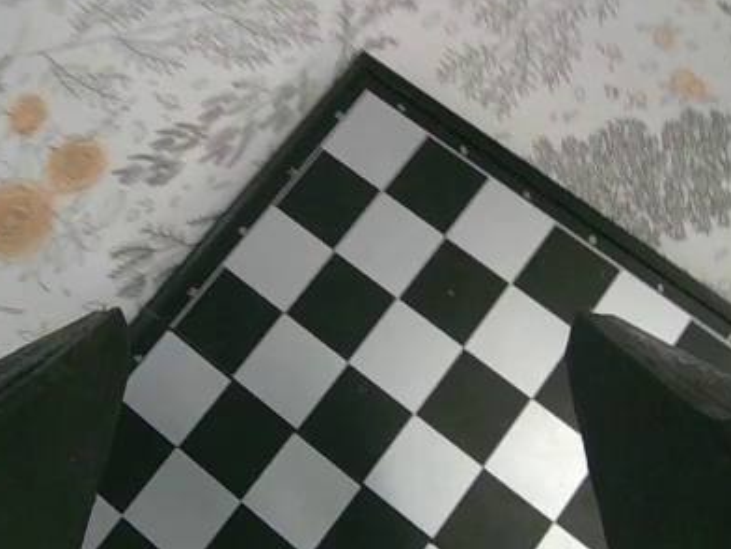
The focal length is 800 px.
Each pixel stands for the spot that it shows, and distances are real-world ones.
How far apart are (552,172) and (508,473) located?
0.474ft

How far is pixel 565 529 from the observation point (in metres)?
0.332

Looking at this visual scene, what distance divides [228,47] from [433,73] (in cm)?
10.6

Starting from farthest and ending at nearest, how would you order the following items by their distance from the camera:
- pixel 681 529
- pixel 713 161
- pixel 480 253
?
1. pixel 713 161
2. pixel 480 253
3. pixel 681 529

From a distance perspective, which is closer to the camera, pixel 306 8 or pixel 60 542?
pixel 60 542

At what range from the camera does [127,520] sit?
336mm

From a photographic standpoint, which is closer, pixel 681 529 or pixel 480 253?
pixel 681 529

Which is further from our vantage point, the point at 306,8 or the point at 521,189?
the point at 306,8

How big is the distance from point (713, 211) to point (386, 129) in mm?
161

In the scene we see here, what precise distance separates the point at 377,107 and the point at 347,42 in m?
0.053

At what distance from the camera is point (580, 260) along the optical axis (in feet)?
1.171

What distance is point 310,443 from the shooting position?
1.120 feet

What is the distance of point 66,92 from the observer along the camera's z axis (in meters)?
0.402

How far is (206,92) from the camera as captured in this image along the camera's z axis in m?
0.401

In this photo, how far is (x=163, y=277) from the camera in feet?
1.246

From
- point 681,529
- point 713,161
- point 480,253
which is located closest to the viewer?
point 681,529

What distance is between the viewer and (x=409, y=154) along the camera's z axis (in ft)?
1.213

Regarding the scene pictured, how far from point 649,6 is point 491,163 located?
130mm

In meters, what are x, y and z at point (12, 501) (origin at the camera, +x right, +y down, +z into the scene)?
(-0.046, 0.029, 0.104)

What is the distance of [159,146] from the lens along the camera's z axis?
395 millimetres

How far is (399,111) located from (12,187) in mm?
195

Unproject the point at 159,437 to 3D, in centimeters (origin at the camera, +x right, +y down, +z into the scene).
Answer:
(-8.8, 6.9, 34.3)

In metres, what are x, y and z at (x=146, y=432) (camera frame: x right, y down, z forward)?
(-0.093, 0.067, 0.344)
